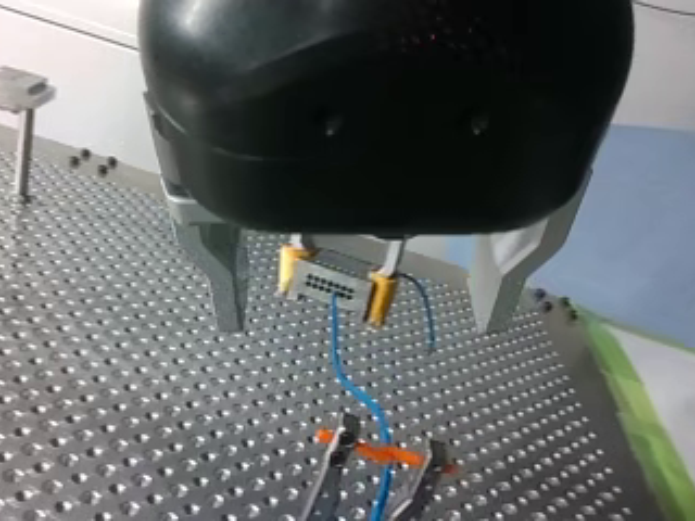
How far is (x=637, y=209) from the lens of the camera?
38.26 inches

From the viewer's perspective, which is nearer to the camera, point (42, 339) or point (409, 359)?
point (42, 339)

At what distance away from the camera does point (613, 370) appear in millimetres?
652

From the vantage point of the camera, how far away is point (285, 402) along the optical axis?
442 mm

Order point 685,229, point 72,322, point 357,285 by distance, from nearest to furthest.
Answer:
1. point 357,285
2. point 72,322
3. point 685,229

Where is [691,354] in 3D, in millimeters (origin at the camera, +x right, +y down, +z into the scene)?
(384, 106, 758)

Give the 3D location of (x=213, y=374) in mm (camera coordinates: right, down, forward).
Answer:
(-91, 78, 445)

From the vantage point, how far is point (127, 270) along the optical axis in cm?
53.1

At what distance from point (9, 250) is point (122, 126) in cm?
50.1

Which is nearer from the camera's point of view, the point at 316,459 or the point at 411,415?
the point at 316,459

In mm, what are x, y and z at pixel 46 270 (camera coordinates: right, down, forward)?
(-230, 7, 494)

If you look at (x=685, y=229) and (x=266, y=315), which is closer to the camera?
(x=266, y=315)

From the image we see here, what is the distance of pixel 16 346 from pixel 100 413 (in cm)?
7.7

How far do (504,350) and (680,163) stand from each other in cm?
60.4

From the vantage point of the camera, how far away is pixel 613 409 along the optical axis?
22.88 inches

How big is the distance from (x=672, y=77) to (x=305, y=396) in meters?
0.917

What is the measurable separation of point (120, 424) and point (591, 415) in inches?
15.07

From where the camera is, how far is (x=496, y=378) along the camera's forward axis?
0.563 meters

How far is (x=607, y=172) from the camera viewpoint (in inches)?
40.54

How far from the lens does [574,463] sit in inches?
19.18

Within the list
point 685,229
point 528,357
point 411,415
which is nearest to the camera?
point 411,415

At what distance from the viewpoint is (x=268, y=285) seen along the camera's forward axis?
22.95 inches

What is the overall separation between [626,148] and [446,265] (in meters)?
0.488
